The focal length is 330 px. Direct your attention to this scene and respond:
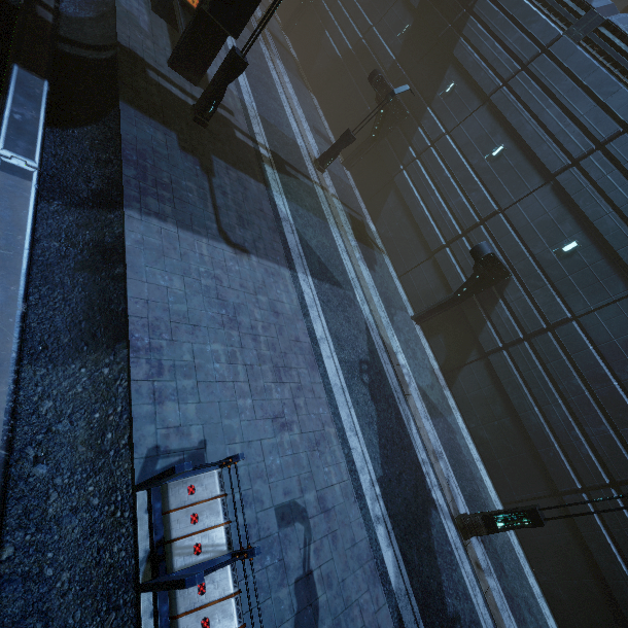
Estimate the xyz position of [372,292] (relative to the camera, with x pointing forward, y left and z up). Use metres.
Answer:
(15.15, -2.69, 0.96)

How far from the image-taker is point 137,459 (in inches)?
196

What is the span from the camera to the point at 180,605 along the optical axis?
13.7 feet

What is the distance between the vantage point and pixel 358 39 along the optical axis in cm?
2444

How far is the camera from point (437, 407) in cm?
1407

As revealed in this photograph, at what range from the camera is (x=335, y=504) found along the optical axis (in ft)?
24.0

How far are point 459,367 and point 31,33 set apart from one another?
744 inches

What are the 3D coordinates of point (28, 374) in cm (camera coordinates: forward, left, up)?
(539, 464, -99)

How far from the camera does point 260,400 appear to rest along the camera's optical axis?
23.8 ft

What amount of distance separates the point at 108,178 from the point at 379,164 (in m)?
17.7

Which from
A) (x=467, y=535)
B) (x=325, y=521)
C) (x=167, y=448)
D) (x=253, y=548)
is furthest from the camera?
(x=467, y=535)

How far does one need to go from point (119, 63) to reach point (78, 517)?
37.9ft

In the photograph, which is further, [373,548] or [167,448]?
[373,548]

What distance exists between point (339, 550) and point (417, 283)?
1433 cm

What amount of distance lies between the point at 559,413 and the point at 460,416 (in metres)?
3.90

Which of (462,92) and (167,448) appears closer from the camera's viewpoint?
(167,448)

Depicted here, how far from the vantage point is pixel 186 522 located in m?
4.61

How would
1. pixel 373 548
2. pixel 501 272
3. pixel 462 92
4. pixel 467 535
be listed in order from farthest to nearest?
1. pixel 462 92
2. pixel 501 272
3. pixel 467 535
4. pixel 373 548

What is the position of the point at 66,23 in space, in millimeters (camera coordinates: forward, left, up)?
(10455, 7651, 8988)

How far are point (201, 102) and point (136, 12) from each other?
4.78 meters

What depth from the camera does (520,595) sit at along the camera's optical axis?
11.3 metres

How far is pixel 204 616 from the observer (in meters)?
4.17
